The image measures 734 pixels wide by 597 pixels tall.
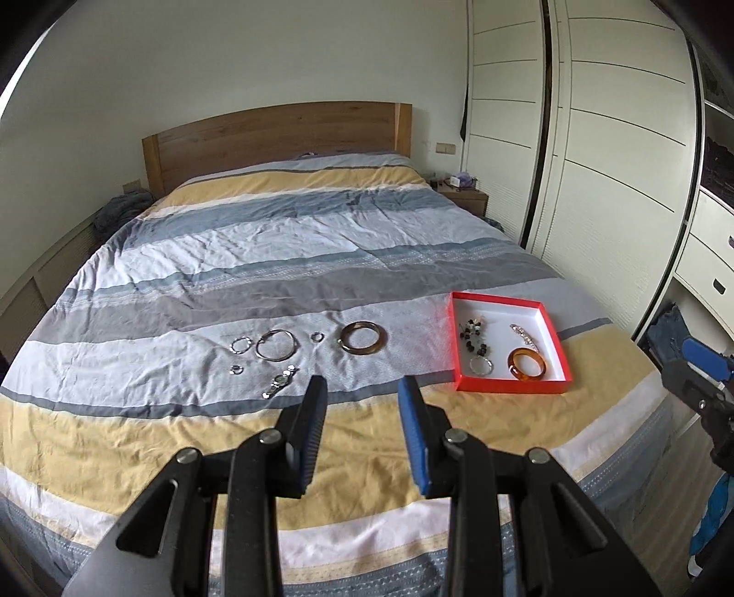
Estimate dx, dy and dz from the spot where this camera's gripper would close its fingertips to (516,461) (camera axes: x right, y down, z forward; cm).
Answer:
(4.8, 1.2, -6.2)

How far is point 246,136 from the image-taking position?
4.724 ft

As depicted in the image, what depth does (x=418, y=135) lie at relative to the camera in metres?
1.77

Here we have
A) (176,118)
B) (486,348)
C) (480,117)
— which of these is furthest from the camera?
(480,117)

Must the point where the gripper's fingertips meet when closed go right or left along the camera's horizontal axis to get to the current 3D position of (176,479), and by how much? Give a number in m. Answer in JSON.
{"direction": "left", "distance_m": 0.051}

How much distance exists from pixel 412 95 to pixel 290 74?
864 millimetres

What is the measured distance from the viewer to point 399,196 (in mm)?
1237

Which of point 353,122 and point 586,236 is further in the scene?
point 353,122

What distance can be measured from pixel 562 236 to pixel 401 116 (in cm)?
128.4

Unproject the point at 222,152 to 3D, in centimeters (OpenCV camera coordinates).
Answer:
(-90.8, -101.1, 144.8)

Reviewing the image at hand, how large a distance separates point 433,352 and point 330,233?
557mm

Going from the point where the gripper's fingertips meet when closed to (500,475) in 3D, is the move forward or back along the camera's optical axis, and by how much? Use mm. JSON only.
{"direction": "back", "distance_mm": 66}

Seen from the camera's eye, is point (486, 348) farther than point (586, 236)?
No

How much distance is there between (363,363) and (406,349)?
0.08 m

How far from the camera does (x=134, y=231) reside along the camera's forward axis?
99.1 centimetres

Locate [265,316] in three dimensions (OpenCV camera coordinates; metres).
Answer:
(-0.187, 0.013, 0.518)

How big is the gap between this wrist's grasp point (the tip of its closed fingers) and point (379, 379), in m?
0.30

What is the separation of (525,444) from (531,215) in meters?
1.57

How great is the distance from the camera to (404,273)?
25.66 inches

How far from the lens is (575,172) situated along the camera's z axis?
1007 millimetres

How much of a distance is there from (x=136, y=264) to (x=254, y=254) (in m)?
0.47

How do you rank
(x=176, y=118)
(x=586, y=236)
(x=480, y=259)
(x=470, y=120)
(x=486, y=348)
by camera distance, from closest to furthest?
1. (x=486, y=348)
2. (x=480, y=259)
3. (x=586, y=236)
4. (x=176, y=118)
5. (x=470, y=120)

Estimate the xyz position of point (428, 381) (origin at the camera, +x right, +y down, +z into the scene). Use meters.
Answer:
(0.100, 0.109, 0.411)

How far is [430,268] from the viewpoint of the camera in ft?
2.21

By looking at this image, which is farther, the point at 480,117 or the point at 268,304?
the point at 480,117

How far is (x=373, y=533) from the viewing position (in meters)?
0.23

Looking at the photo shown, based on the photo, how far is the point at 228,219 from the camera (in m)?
0.99
